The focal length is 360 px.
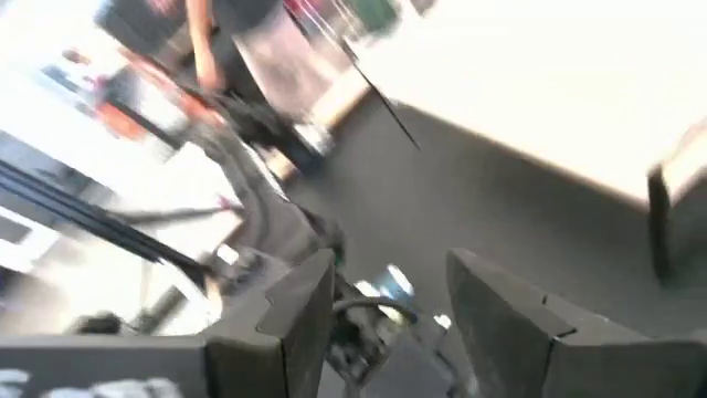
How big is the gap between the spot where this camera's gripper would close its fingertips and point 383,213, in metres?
0.48

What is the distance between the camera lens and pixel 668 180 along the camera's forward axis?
229mm

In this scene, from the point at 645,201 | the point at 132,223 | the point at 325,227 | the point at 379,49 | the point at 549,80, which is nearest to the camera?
the point at 645,201

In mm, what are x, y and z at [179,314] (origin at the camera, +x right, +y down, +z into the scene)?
(-405, 262, 818)

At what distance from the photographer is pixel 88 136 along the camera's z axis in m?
3.88

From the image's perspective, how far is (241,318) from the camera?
0.207 feet

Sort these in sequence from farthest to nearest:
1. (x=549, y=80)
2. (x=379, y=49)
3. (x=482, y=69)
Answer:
1. (x=379, y=49)
2. (x=482, y=69)
3. (x=549, y=80)

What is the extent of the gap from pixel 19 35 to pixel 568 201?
445.8cm

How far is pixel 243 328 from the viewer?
0.193 ft

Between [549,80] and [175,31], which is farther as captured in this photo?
[175,31]

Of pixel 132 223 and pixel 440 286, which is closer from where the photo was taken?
pixel 440 286

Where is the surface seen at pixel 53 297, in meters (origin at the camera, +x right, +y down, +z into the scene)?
(-3.430, 1.103, 4.012)

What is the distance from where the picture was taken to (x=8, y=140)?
3.94 metres

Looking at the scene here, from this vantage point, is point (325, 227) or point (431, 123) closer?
point (325, 227)

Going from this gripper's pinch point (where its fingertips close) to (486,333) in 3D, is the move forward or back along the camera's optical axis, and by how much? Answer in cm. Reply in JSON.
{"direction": "back", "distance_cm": 2.9}

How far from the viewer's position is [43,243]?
4.73m

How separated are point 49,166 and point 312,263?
5.43 meters

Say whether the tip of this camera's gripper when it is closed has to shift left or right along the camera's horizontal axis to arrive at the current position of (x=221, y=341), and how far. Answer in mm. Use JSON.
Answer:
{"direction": "left", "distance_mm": 25}

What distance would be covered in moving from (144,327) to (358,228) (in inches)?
24.14

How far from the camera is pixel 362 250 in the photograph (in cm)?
57.3

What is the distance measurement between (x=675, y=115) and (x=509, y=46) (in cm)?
19.5

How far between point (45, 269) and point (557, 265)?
19.289 ft

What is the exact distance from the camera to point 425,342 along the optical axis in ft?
0.63

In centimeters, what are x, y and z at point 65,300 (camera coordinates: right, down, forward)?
(-311.2, 106.6, 379.3)

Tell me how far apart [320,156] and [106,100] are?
2150 millimetres

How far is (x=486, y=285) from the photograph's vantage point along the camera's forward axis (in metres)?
0.08

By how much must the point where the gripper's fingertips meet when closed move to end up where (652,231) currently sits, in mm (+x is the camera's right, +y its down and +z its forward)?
(206, 4, 148)
